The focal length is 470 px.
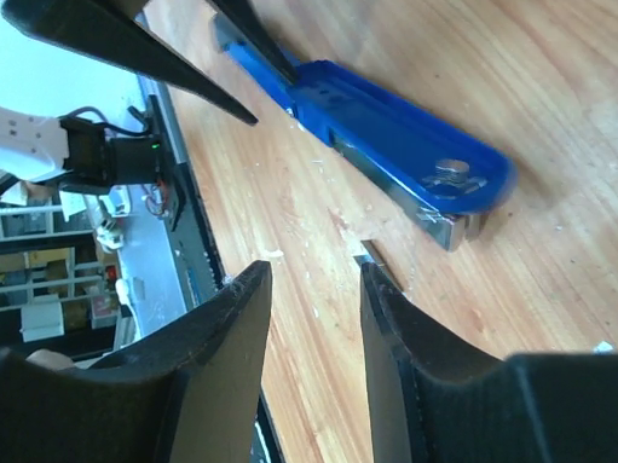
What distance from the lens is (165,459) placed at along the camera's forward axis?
0.063m

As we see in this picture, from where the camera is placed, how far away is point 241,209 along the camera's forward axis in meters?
0.425

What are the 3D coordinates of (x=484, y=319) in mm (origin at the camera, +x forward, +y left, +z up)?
(195, -74, -37)

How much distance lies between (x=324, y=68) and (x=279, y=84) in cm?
2.7

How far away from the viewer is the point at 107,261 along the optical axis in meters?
4.793

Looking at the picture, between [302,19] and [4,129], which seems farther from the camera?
[4,129]

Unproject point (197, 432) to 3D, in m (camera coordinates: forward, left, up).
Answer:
(0.073, 0.017, -0.030)

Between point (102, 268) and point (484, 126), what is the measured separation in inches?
210.40

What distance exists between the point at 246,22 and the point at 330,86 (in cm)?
6.1

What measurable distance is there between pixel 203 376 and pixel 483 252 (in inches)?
5.78

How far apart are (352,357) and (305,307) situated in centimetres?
6.1

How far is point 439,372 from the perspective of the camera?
0.066 metres

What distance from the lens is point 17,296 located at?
4981mm

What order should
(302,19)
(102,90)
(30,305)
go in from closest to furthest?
(302,19)
(102,90)
(30,305)

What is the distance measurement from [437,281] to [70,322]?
5.702 m

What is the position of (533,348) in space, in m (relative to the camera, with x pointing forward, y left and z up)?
(0.176, -0.086, -0.045)

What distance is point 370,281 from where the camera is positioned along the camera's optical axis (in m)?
0.126

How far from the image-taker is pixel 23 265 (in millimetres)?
4750

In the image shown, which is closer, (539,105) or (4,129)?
(539,105)

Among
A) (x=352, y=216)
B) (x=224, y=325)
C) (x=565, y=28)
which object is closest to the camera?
(x=224, y=325)

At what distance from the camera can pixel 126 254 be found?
1.005m

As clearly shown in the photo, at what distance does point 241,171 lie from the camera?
417mm

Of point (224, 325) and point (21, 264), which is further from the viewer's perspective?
point (21, 264)
